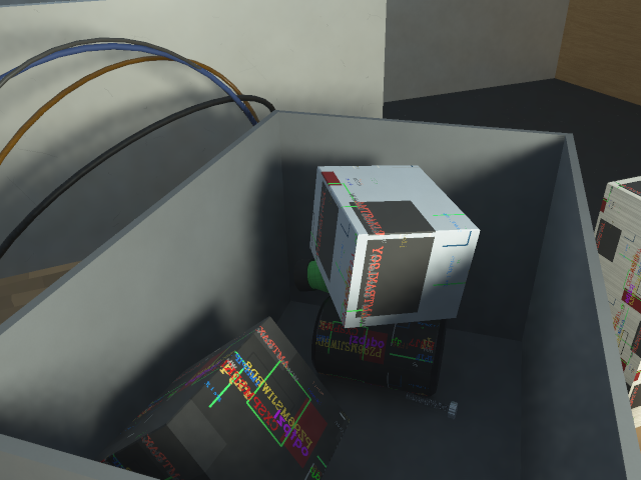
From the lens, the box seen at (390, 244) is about 33.7 centimeters away.
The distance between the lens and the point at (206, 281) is 41.7 centimeters.
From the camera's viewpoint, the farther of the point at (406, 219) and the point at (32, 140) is the point at (32, 140).
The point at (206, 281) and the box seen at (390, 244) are 15.5 centimeters apart.
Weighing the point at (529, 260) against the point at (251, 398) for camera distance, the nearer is the point at (251, 398).
